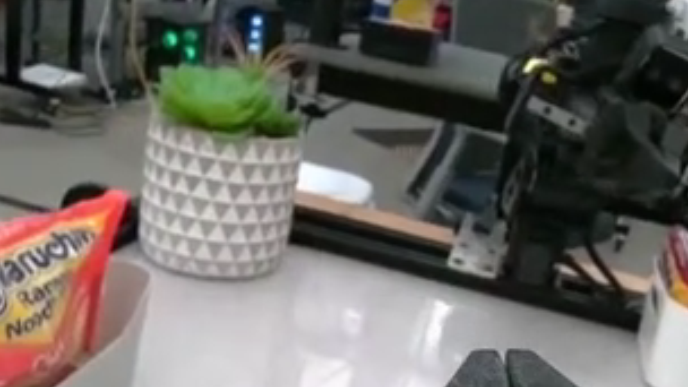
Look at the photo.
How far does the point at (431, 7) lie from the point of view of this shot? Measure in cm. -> Maybe 124.2 cm.
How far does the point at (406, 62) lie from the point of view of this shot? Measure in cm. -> Maybe 114.3 cm.
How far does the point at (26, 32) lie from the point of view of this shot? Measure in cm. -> Maybe 414.1 cm.
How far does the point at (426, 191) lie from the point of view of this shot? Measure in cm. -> Maybe 208.2 cm.
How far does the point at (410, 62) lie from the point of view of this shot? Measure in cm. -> Maybe 114.4 cm.
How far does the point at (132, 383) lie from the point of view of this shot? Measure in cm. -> Maybe 45.5 cm.
